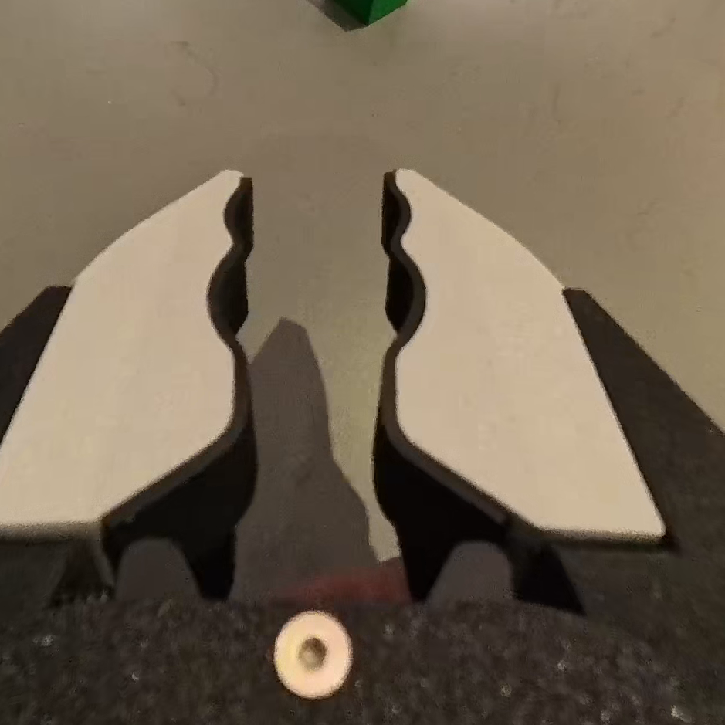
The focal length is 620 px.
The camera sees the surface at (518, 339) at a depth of 87 millimetres.
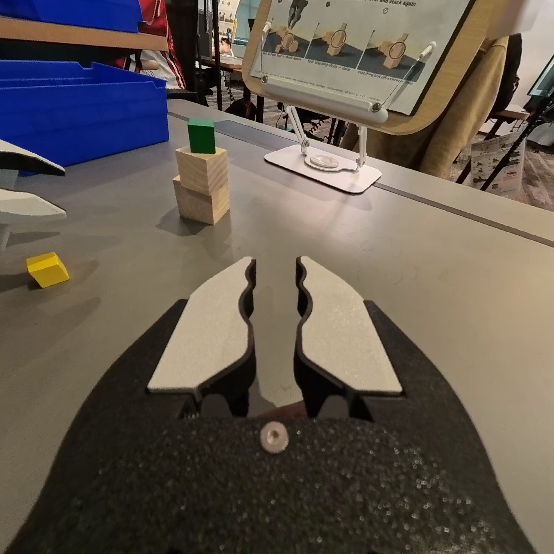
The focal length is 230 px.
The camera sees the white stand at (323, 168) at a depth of 482 millimetres.
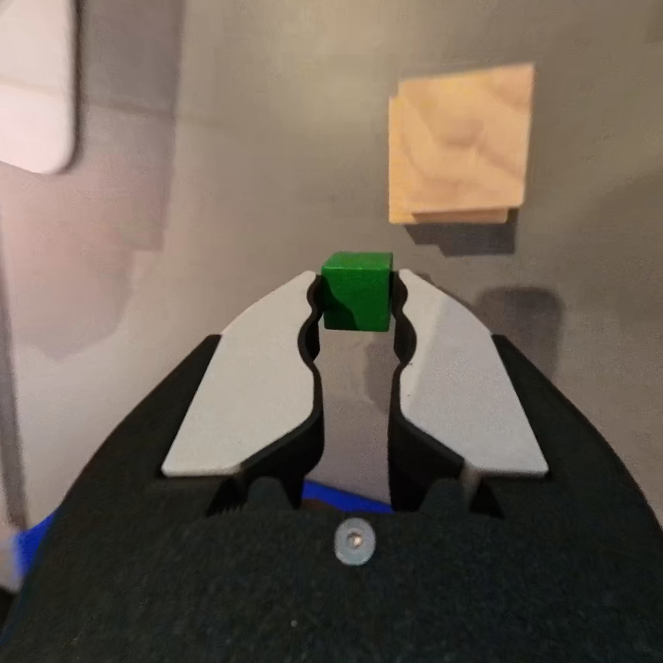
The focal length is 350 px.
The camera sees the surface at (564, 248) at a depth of 181 millimetres.
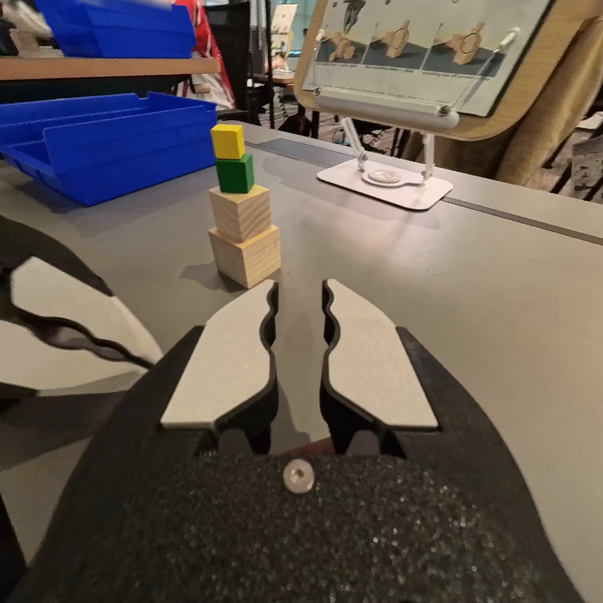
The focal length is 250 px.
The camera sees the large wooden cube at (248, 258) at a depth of 243 millimetres.
